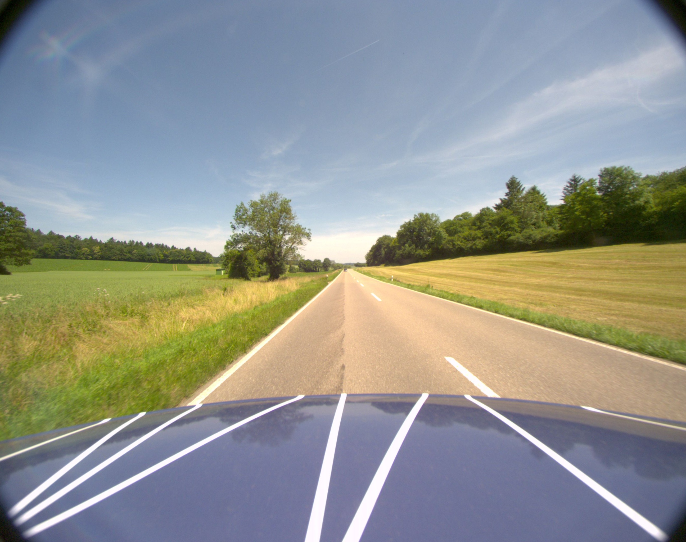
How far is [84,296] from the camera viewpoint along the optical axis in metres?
13.4

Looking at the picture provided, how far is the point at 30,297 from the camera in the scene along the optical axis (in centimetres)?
1195

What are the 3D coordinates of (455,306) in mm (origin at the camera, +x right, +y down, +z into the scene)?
(5101, 1488, 11021)

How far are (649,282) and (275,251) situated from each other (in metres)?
54.5

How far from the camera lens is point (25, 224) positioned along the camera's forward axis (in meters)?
73.8

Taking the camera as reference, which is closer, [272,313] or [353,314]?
[272,313]

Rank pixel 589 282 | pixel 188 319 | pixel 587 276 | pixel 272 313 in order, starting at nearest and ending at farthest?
1. pixel 272 313
2. pixel 188 319
3. pixel 589 282
4. pixel 587 276

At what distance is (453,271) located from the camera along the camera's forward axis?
51190mm

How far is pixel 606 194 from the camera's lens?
5260cm

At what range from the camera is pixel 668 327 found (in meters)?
9.34

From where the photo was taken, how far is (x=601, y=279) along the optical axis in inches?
1036

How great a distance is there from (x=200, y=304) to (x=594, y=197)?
77205 mm

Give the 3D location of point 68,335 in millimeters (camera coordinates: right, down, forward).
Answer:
(-7039, 1582, 6154)

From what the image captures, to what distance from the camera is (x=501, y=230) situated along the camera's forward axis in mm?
77799

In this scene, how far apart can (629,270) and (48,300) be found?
51.7 m

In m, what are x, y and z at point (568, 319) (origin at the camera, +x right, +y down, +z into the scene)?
(10.61, 2.15, 11.41)

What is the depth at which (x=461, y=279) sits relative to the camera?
37.6m

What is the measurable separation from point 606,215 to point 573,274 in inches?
1489

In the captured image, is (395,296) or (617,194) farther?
(617,194)

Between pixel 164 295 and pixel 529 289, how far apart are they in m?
31.7

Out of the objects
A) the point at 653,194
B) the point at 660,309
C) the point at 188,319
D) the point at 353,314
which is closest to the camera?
the point at 353,314

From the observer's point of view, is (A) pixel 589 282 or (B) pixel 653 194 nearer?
(A) pixel 589 282

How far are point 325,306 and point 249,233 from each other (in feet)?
153
